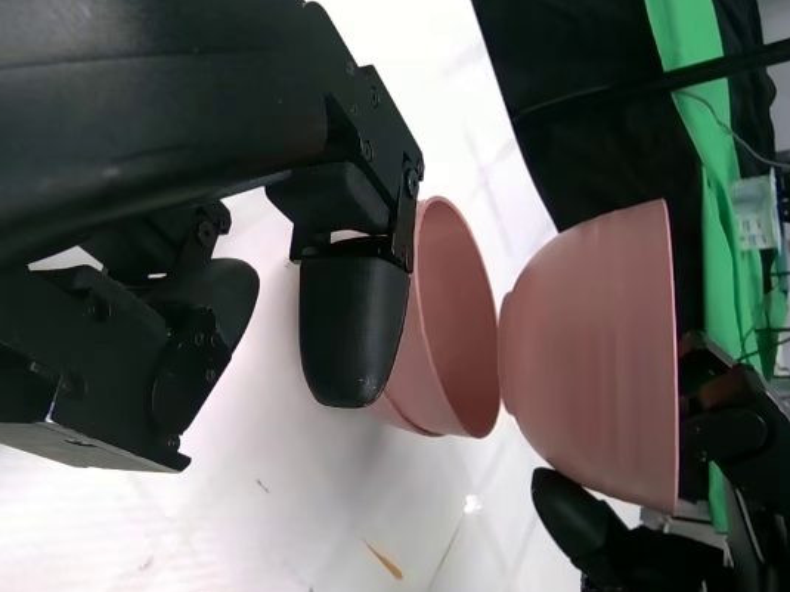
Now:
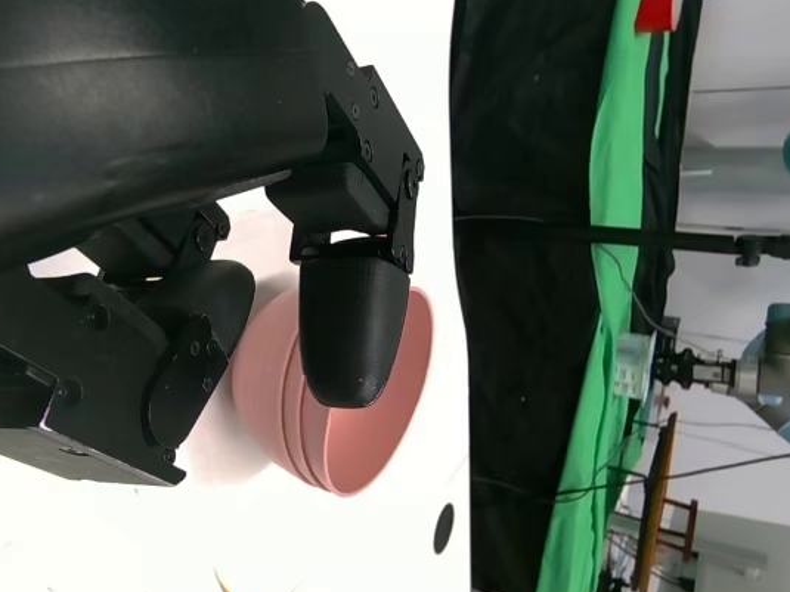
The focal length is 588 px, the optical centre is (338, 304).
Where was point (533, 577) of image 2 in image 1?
[702, 465]
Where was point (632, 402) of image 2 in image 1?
[765, 253]
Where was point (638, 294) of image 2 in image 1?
[740, 134]
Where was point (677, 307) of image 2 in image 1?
[787, 138]
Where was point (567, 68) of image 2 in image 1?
out of view
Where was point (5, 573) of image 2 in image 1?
out of view
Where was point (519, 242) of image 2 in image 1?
[588, 120]
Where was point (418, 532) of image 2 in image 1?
hidden
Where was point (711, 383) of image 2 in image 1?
out of view
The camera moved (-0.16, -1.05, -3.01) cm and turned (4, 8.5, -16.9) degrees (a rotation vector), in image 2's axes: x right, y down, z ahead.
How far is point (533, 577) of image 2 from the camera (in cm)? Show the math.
Same point in image 1: (702, 465)
Lens distortion: small
With the camera's turn undone = (702, 465) rotated by (-4, -8.5, 16.9) degrees = (536, 580)
Disparity in x = 536 - 533 = 3 px, too small to triangulate
Estimated depth ~ 105.7 cm
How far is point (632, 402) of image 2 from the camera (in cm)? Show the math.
Same point in image 1: (765, 253)
Lens distortion: small
With the camera's turn undone = (765, 253) rotated by (-4, -8.5, 16.9) degrees = (637, 400)
Disparity in x = 637 - 632 = 5 px, too small to triangulate
Estimated depth ~ 122.8 cm
